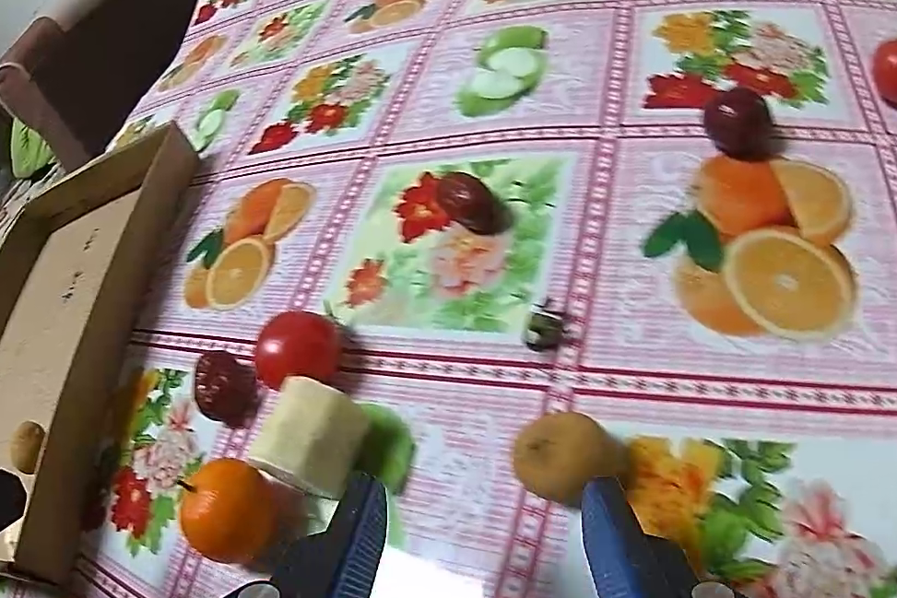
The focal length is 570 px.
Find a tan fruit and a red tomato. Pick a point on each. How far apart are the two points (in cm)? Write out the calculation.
Tan fruit: pixel (559, 451), depth ≈ 14.2 cm
Red tomato: pixel (298, 343), depth ≈ 19.3 cm
Difference across the image ≈ 8.8 cm
Depth difference = 19.3 - 14.2 = 5.1 cm
Straight-line distance = sqrt(difference across the image^2 + depth difference^2) = sqrt(8.8^2 + 5.1^2) = 10.2 cm
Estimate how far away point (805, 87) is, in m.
0.213
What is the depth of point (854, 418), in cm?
13.9
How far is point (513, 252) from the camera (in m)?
0.214
